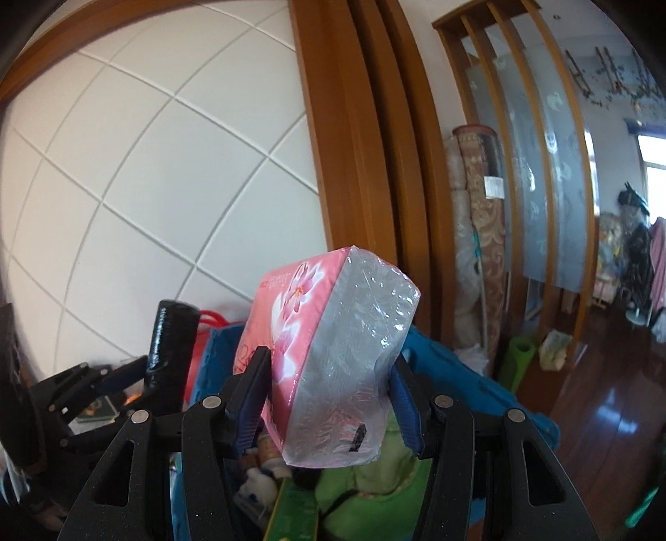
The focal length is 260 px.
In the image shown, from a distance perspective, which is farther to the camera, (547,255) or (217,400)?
(547,255)

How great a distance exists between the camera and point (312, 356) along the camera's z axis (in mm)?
89

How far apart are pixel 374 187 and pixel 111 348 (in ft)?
3.49

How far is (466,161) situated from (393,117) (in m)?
0.41

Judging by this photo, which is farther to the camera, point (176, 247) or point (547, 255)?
point (547, 255)

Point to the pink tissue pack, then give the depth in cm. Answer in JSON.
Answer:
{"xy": [345, 333], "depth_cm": 9.3}

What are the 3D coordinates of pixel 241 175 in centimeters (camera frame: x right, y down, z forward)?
(-26.9, -33.9, 72.3)

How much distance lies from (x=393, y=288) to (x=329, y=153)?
0.71m

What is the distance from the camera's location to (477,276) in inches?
36.19

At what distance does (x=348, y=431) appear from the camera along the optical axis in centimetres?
9.7

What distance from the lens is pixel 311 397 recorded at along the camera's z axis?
89 mm

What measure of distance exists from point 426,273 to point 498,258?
400mm

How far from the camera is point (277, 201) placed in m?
0.78

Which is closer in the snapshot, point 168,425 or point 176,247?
point 168,425

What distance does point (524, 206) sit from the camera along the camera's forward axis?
0.94m

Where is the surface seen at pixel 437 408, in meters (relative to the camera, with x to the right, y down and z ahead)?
(0.035, 0.040, 0.070)

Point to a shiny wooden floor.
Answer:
(603,416)

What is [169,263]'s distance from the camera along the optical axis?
0.70m

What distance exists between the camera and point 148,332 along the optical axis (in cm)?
71.4
